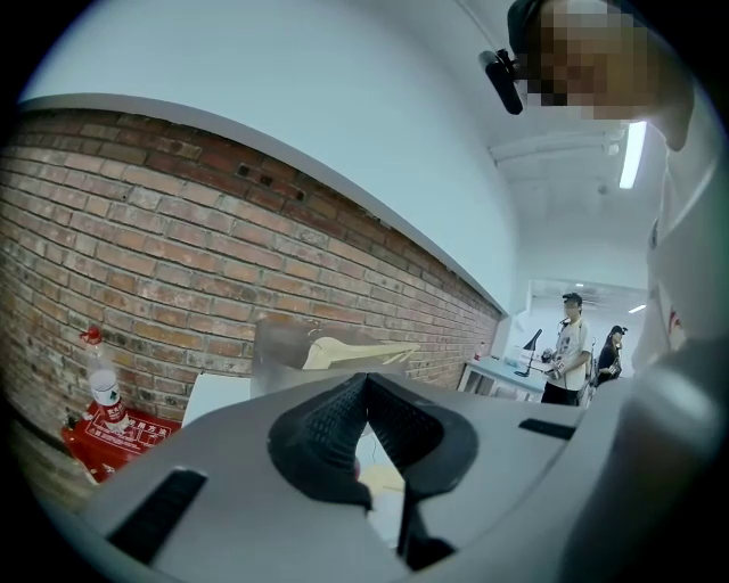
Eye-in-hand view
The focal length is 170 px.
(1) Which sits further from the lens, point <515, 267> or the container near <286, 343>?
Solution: point <515, 267>
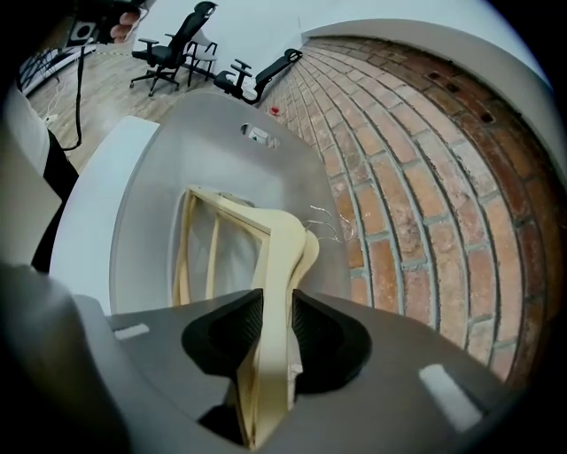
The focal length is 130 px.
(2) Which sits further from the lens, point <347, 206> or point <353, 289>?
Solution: point <347, 206>
